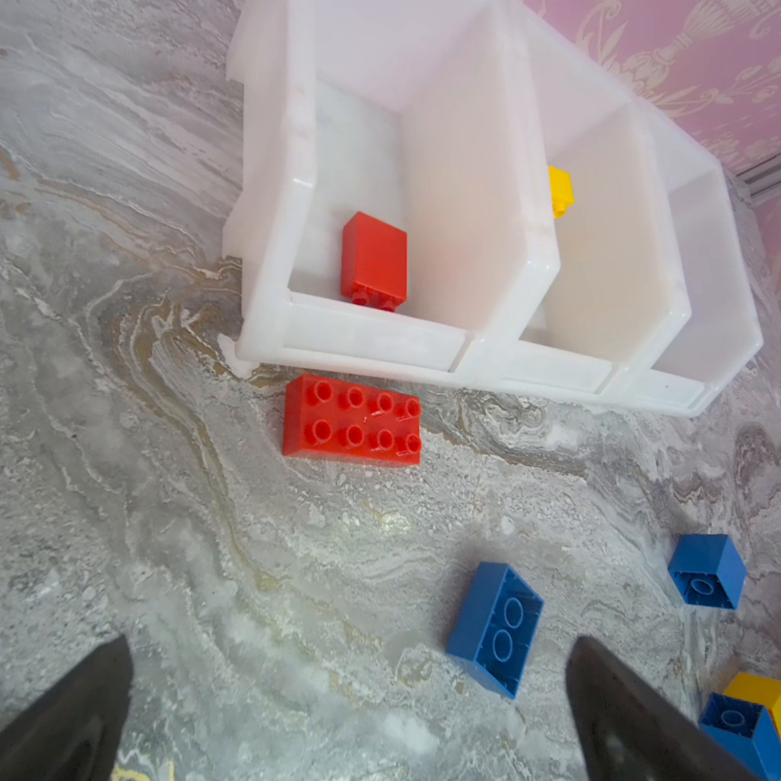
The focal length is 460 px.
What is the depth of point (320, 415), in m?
0.200
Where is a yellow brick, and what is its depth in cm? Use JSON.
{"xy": [751, 688], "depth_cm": 34.7}
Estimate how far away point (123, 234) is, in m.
0.190
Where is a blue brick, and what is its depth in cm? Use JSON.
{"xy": [492, 636], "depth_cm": 21.8}
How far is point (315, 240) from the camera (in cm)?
23.7
